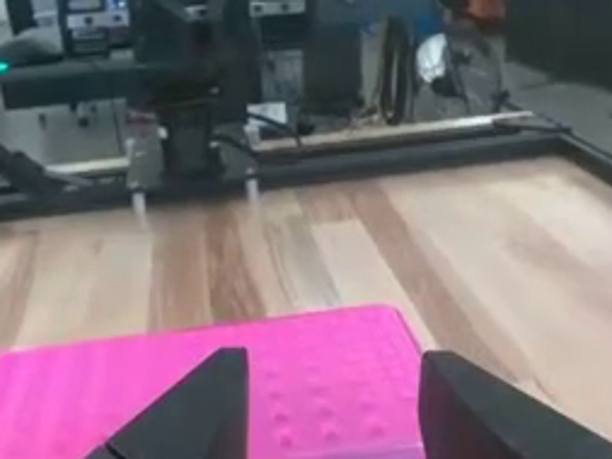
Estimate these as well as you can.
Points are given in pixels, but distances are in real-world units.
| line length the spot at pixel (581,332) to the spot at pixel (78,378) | 294 mm |
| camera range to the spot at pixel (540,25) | 5027 mm |
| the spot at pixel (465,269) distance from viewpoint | 566 mm |
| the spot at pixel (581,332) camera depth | 473 mm |
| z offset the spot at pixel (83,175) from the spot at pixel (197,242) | 166 mm |
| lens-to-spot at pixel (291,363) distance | 348 mm |
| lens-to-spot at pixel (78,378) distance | 343 mm |
